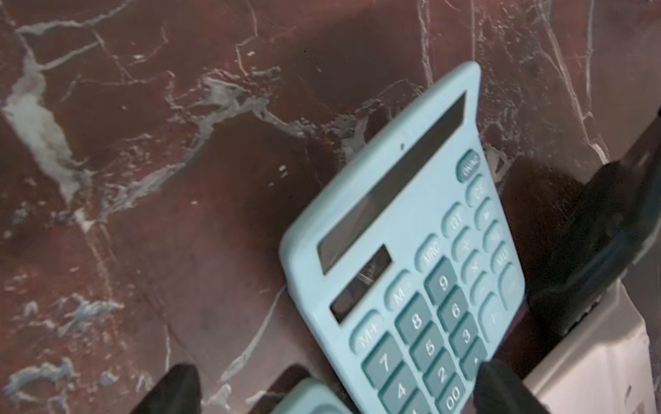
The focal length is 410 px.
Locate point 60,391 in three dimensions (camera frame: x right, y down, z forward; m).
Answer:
(-0.084, 0.052, 0.137)

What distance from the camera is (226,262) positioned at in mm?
163

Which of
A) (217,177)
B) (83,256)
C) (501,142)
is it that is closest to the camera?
(83,256)

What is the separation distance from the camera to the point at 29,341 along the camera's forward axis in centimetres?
13.1

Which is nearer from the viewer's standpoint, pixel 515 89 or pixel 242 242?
pixel 242 242

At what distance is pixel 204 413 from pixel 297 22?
15.1 centimetres

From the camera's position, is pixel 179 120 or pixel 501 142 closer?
pixel 179 120

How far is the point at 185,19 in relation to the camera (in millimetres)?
148

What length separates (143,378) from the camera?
15.0 cm

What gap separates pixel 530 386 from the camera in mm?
246

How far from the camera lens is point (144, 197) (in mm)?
146

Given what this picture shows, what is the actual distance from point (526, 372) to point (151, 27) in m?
0.28

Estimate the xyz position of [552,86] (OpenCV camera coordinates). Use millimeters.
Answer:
(161, -82, 285)

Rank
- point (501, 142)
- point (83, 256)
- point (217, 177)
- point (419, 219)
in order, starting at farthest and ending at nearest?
point (501, 142) → point (419, 219) → point (217, 177) → point (83, 256)

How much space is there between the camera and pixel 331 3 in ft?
0.60

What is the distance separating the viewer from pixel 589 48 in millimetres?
314

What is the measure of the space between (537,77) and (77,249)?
28.2 centimetres

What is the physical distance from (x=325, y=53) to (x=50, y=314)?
137 millimetres

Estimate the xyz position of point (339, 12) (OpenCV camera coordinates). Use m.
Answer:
(0.004, -0.087, 0.185)

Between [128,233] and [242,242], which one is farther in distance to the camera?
[242,242]

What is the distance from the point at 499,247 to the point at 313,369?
0.379 ft

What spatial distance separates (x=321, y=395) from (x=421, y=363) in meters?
0.05

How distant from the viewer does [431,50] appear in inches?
8.61
